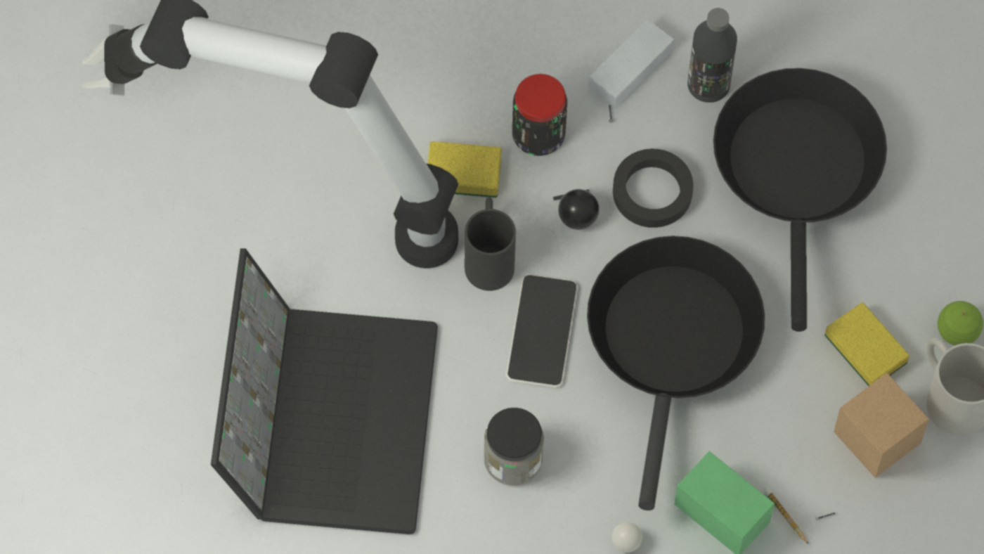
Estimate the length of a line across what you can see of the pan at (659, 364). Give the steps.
Real size: about 19.0 cm
Edges: (587, 316), (704, 394)
Apparent size = sqrt((704 - 587)^2 + (394 - 316)^2) = 141 px
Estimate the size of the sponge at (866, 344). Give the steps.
Real size: about 10.4 cm
Edges: (842, 316), (891, 374)
Apparent size = sqrt((891 - 842)^2 + (374 - 316)^2) = 76 px
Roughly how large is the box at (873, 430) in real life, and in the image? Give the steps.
Real size: about 10.9 cm
Edges: (851, 451), (910, 398)
Apparent size = sqrt((910 - 851)^2 + (451 - 398)^2) = 79 px
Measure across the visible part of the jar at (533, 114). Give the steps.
Real size: about 7.3 cm
Edges: (513, 113), (566, 116)
Apparent size = sqrt((566 - 513)^2 + (116 - 113)^2) = 53 px
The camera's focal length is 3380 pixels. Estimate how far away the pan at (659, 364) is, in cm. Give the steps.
Depth = focal length * real size / apparent size = 3380 * 19.0 / 141 = 455.5 cm
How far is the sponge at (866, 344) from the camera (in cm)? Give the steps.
Depth = focal length * real size / apparent size = 3380 * 10.4 / 76 = 462.5 cm
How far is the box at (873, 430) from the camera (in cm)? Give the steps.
Depth = focal length * real size / apparent size = 3380 * 10.9 / 79 = 466.4 cm
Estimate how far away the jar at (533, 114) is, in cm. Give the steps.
Depth = focal length * real size / apparent size = 3380 * 7.3 / 53 = 465.5 cm
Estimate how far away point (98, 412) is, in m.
4.523
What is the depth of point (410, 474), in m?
4.477
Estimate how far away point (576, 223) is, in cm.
460.5
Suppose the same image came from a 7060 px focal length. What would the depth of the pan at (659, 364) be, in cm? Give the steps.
Depth = focal length * real size / apparent size = 7060 * 19.0 / 141 = 951.3 cm
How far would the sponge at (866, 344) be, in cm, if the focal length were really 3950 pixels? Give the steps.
Depth = focal length * real size / apparent size = 3950 * 10.4 / 76 = 540.5 cm
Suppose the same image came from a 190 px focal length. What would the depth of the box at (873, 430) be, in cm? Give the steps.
Depth = focal length * real size / apparent size = 190 * 10.9 / 79 = 26.2 cm
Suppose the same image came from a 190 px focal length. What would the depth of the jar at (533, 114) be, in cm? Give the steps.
Depth = focal length * real size / apparent size = 190 * 7.3 / 53 = 26.2 cm
